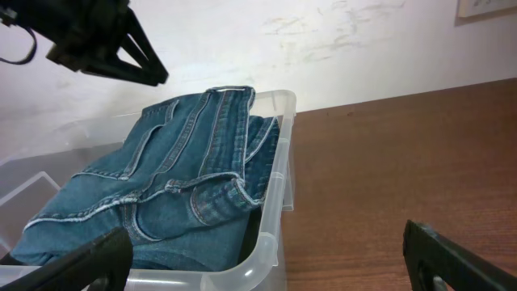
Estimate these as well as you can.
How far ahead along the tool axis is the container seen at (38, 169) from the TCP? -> 27.1 centimetres
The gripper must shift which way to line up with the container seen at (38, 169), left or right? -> left
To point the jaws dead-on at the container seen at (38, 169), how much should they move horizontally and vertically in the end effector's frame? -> left: 33.5 centimetres, then down: 12.8 centimetres
